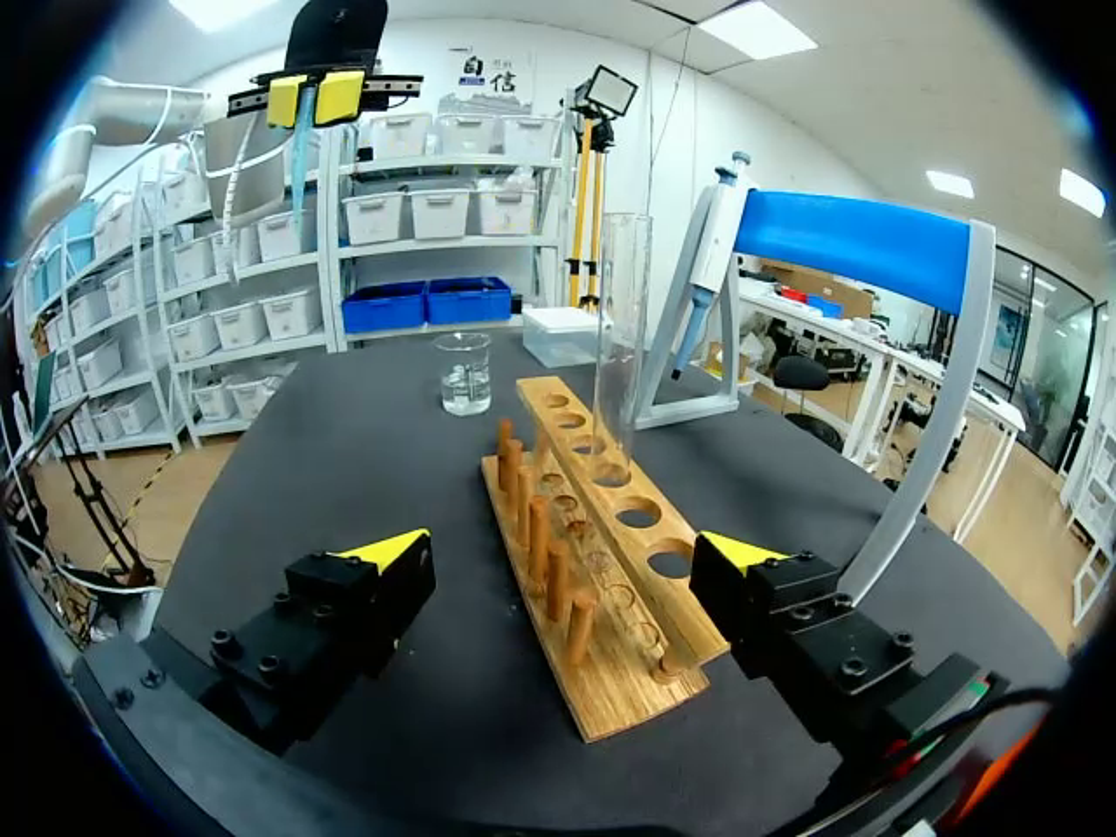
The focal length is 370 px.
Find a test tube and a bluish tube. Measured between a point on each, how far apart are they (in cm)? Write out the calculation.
Test tube: pixel (625, 244), depth ≈ 13.4 cm
Bluish tube: pixel (703, 297), depth ≈ 29.9 cm
Gap in the image plane ≈ 10.4 cm
Depth gap = 29.9 - 13.4 = 16.5 cm
Straight-line distance = sqrt(gap in the image plane^2 + depth gap^2) = sqrt(10.4^2 + 16.5^2) = 19.5 cm
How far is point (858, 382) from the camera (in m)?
2.94
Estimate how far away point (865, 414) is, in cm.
129.4
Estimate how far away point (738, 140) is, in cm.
230.1
